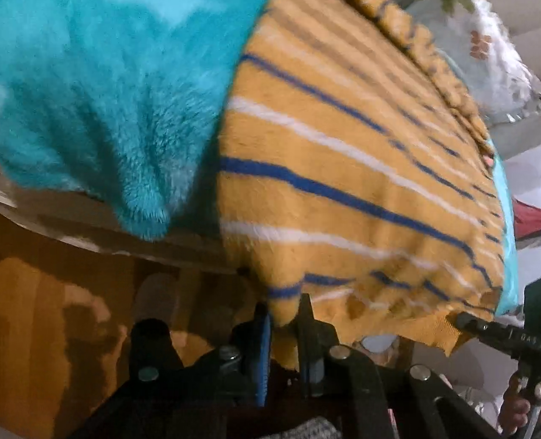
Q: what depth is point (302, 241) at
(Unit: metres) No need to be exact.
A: 0.10 m
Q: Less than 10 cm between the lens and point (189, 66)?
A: yes
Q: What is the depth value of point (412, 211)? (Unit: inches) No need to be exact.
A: 5 in
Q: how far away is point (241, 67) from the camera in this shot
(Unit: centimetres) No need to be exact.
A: 8 cm
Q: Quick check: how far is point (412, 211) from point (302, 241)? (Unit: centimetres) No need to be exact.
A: 7 cm
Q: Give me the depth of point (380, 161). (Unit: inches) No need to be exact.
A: 5 in
